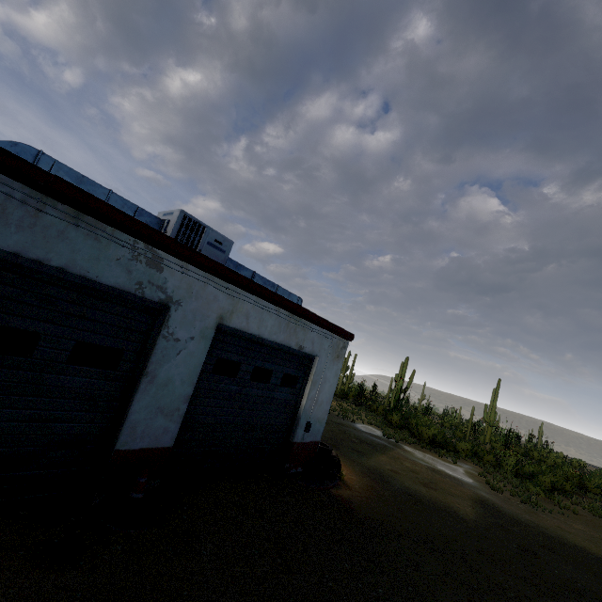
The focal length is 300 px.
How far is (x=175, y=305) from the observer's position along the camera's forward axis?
17.0 feet

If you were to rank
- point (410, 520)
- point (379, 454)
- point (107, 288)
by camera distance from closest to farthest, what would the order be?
1. point (107, 288)
2. point (410, 520)
3. point (379, 454)

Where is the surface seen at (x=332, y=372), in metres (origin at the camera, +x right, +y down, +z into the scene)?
(0.96, 2.17, 9.19)

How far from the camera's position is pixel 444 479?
14695 mm

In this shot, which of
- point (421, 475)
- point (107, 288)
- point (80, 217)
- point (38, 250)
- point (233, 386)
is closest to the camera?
point (38, 250)

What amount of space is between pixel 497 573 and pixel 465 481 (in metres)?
10.6

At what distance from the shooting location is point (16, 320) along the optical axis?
3.80m

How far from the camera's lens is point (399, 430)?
26.6 metres

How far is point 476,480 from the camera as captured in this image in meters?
17.8

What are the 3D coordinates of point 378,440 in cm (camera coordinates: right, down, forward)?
(506, 911, 1962)

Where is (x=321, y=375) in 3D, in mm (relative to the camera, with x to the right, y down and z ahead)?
(588, 2176, 8758)

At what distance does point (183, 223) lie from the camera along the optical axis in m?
6.07

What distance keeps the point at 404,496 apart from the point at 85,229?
1162 cm

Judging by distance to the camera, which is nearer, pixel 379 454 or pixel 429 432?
pixel 379 454

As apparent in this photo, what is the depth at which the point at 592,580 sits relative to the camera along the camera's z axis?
840cm

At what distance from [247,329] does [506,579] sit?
8095 mm

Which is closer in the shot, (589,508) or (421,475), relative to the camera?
(421,475)

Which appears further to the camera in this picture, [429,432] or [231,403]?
[429,432]

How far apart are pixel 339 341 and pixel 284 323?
8.54 feet

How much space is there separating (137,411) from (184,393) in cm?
81

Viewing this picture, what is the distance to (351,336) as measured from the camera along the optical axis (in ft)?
31.4

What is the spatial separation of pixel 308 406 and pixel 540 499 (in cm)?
1962

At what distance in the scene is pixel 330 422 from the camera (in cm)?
1984
